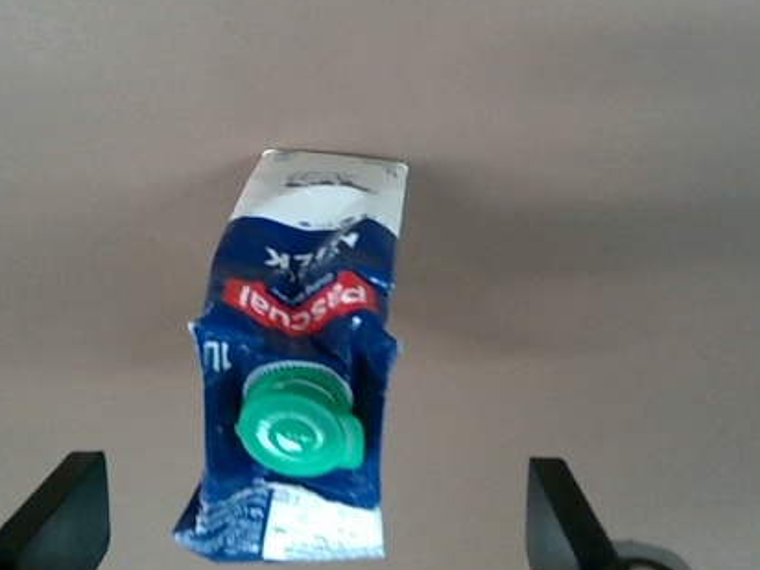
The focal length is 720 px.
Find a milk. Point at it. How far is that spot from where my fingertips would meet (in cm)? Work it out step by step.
Where the fingertips would meet: at (324, 474), depth: about 16.4 cm
Milk: at (305, 379), depth: about 19.2 cm
Ahead = object depth - fingertip depth = 19.2 - 16.4 = 2.8 cm
Right of the fingertips: about -0.7 cm
Down from the fingertips: about -1.6 cm
Distance = sqrt(ahead^2 + right^2 + down^2) = sqrt(2.8^2 + (-0.7)^2 + (-1.6)^2) = 3.3 cm
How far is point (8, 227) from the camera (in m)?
0.386
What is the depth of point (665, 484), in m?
0.428
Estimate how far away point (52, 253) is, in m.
0.390
